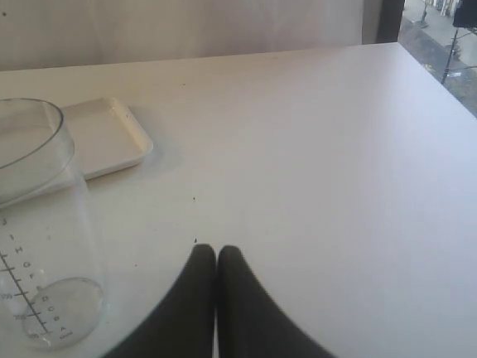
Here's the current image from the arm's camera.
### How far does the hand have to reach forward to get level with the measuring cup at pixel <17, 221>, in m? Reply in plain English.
The measuring cup at pixel <17, 221> lies ahead of the gripper tips, along the gripper axis, by 0.084 metres.

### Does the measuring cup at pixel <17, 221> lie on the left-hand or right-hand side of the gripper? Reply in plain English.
Relative to the gripper, the measuring cup at pixel <17, 221> is on the left.

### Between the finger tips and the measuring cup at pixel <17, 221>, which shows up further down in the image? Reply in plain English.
In the image, the finger tips appear further down.

